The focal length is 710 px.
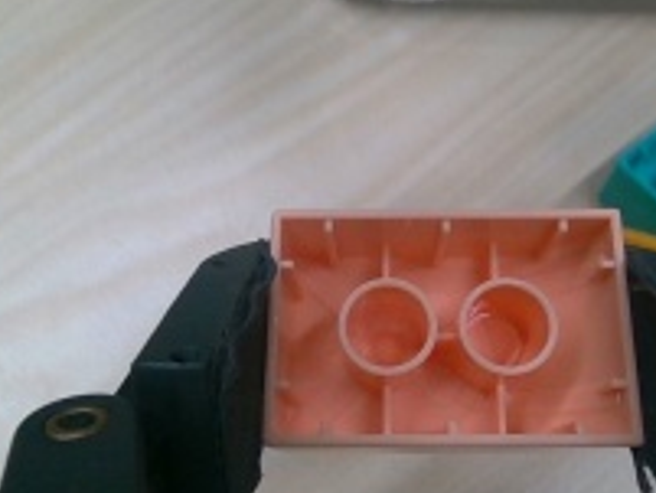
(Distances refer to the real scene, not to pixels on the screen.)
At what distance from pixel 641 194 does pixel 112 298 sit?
0.427ft

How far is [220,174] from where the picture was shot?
0.19 m

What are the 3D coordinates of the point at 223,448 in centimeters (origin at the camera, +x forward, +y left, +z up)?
(7.6, 1.1, -2.2)

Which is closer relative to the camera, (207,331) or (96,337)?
(207,331)

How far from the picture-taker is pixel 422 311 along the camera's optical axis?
0.10 m

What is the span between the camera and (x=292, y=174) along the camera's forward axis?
0.19 meters

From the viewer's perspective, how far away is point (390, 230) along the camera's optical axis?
0.334ft

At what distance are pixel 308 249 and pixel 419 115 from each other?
98 millimetres

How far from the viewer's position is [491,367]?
9.1 cm

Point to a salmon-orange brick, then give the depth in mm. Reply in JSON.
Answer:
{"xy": [452, 324], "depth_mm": 102}

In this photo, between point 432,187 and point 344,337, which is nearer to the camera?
point 344,337

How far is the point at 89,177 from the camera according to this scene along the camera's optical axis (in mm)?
195

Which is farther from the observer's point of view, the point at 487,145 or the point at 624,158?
the point at 487,145

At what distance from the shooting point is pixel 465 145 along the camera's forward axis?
0.19m

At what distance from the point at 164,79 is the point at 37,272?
64 mm

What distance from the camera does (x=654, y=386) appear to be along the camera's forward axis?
8.7 centimetres

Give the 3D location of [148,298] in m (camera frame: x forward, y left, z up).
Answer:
(0.180, 0.044, -0.013)
